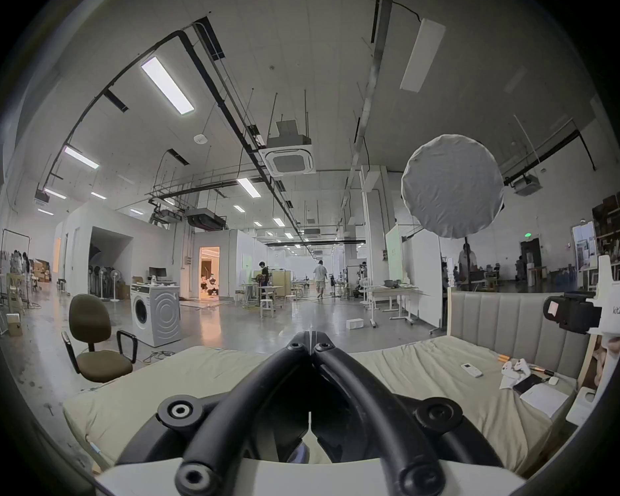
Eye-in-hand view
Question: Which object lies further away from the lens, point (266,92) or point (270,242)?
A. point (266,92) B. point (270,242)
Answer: B.

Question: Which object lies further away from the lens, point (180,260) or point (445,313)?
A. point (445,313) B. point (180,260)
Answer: B.

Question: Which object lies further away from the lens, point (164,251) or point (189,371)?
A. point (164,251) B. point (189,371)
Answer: A.

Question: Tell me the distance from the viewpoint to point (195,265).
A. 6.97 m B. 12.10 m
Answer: A.

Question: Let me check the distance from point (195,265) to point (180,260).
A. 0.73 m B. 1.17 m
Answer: A.

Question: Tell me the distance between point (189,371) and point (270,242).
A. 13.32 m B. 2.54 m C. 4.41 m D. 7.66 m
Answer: D.

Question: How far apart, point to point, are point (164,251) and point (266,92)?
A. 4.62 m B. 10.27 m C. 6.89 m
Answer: C.

